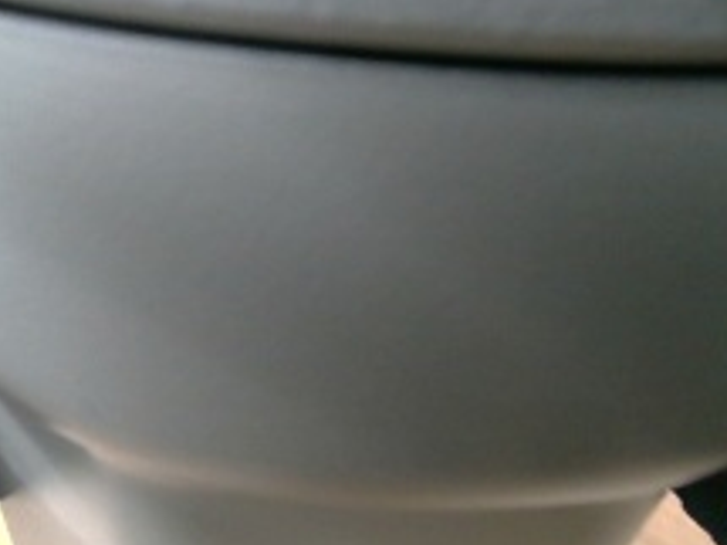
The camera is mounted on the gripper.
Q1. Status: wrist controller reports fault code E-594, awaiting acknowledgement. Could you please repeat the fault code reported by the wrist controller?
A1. E-594

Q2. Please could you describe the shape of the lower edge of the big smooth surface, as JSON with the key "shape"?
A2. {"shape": "curved"}

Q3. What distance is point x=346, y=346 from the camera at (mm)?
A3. 46 mm

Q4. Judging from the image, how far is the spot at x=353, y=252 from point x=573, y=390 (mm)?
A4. 18 mm

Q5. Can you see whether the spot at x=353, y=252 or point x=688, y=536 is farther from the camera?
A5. point x=688, y=536

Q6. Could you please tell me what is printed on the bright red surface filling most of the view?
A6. The surface is grey, with no visible print.

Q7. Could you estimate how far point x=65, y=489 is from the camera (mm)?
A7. 65 mm

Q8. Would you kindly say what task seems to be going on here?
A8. The camera is very close to a smooth, rounded object, but the task itself can't be made out from this view.

